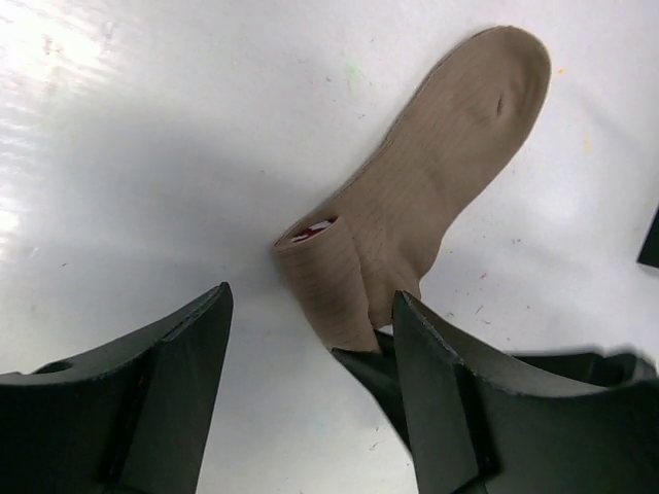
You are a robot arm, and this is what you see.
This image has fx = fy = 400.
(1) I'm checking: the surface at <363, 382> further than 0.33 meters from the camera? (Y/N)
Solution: N
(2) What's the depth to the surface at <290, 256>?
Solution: Approx. 19.4 centimeters
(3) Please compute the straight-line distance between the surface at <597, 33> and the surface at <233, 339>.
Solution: Approx. 32.3 centimeters
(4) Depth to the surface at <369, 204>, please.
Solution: Approx. 22.4 centimeters
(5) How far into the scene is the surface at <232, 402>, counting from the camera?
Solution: Approx. 22.1 centimeters
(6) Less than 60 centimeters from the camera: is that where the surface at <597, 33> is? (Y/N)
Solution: Y
